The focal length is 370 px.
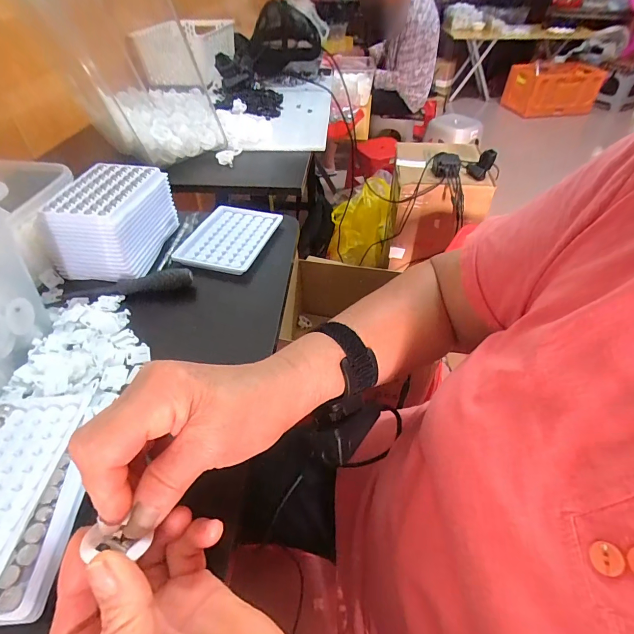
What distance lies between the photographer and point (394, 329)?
304 mm

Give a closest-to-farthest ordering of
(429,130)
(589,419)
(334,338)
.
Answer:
1. (589,419)
2. (334,338)
3. (429,130)

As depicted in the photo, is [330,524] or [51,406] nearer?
[51,406]

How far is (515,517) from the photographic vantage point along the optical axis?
0.187 meters

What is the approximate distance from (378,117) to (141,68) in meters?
1.524

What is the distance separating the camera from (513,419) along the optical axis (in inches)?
7.95

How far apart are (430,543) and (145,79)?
3.961 feet

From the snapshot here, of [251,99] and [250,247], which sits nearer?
[250,247]

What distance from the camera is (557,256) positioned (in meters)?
0.223

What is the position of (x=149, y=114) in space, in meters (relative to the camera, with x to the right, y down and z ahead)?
(-0.301, -0.364, 0.657)

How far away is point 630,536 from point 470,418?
87 millimetres

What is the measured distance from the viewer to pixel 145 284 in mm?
403

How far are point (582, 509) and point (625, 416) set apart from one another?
0.047 m

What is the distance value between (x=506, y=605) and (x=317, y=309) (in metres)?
0.659

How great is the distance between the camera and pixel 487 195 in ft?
3.823

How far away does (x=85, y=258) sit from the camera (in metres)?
0.410

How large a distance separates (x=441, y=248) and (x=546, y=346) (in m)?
1.243

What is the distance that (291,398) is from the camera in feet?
0.746

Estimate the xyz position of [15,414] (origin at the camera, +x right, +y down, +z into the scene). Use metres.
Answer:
(-0.226, 0.073, 0.275)

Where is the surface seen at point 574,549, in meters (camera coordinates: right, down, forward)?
(0.116, 0.104, 0.165)

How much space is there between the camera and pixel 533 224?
0.247 m

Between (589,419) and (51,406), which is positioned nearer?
(589,419)

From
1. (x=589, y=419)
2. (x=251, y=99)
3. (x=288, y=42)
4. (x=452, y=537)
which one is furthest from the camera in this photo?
(x=288, y=42)
